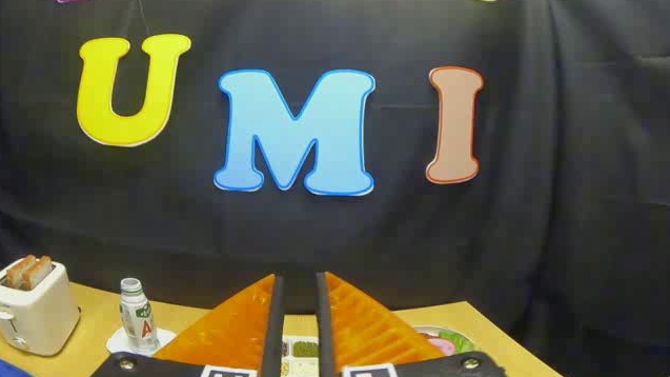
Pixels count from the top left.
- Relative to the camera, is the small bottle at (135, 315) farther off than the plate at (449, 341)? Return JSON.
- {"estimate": false}
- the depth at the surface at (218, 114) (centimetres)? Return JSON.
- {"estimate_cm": 62.8}
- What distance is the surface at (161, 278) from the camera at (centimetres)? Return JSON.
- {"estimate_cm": 66.5}
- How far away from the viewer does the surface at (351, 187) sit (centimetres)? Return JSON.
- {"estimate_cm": 70.2}
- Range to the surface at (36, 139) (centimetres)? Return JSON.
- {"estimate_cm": 54.4}
